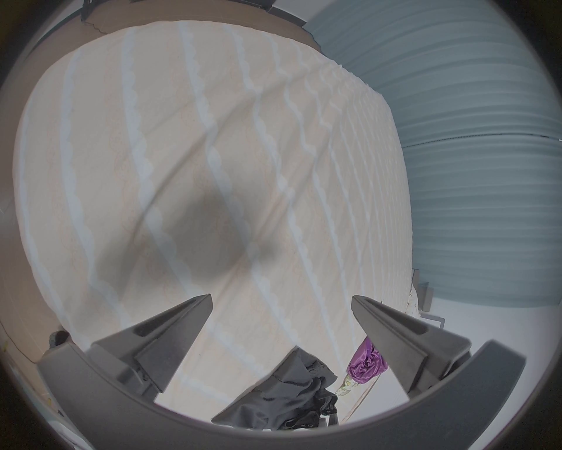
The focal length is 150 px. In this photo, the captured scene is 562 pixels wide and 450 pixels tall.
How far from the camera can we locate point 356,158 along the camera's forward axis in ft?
1.073

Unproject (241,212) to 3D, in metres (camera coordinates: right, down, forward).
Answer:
(-0.042, -0.014, 0.163)

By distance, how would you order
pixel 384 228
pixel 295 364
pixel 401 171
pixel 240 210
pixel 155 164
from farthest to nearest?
pixel 401 171
pixel 384 228
pixel 295 364
pixel 240 210
pixel 155 164

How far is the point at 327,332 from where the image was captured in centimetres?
27.7

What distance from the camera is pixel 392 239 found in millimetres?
532

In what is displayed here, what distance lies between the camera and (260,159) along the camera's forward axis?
0.574ft

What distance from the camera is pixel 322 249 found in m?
0.248

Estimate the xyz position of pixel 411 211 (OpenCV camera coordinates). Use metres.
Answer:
(1.237, -0.128, 1.148)

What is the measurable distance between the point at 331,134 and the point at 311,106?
0.066 metres

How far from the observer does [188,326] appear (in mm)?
61

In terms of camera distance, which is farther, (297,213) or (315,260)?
(315,260)

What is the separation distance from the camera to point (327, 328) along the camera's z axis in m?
0.276

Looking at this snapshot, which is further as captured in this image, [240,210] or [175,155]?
[240,210]

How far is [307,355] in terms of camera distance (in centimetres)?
23.3

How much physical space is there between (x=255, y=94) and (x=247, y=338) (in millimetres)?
324

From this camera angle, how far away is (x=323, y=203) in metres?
0.246

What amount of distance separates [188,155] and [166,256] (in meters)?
0.097

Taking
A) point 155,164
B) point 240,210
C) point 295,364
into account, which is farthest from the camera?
point 295,364

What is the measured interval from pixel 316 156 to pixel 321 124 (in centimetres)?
7.5

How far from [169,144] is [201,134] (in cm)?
3.5

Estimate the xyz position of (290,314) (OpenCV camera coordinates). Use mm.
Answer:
(16, 138, 212)

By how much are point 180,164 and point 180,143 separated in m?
0.021

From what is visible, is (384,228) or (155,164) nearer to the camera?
(155,164)
